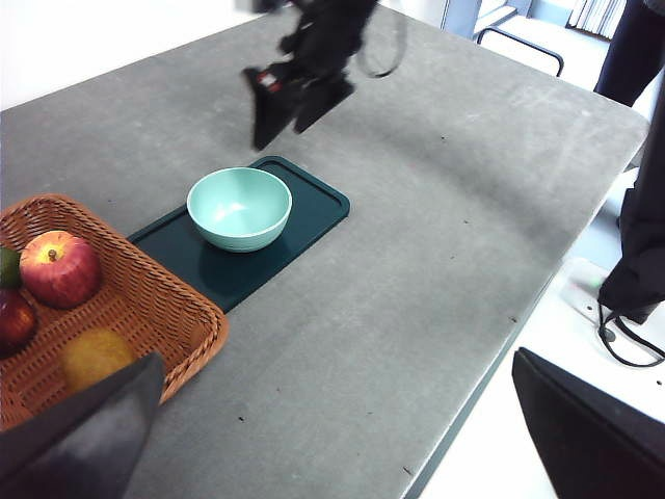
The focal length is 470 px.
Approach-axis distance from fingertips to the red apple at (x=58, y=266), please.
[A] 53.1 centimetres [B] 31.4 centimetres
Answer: B
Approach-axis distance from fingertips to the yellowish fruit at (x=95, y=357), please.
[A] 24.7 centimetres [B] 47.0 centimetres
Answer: A
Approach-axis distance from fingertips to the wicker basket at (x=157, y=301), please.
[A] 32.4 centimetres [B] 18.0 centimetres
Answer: A
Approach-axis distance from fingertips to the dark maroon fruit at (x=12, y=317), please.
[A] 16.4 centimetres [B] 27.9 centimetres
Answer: B
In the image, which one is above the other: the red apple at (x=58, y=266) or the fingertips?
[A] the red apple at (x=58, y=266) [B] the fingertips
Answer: A
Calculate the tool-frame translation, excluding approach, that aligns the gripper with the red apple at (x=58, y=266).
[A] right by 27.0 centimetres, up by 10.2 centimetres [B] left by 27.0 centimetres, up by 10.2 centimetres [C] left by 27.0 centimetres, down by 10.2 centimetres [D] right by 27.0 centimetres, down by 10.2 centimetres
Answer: C
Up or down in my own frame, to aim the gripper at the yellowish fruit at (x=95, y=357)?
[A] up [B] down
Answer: B
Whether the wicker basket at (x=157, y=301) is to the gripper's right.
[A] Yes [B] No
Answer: B
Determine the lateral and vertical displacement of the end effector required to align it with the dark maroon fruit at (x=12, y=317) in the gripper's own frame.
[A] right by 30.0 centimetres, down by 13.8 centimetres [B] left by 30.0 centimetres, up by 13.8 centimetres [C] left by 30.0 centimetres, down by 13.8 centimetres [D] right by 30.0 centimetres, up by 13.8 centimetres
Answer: C
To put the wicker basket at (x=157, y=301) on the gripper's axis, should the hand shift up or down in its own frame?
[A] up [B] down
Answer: B
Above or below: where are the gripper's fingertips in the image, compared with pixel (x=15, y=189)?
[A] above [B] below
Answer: B
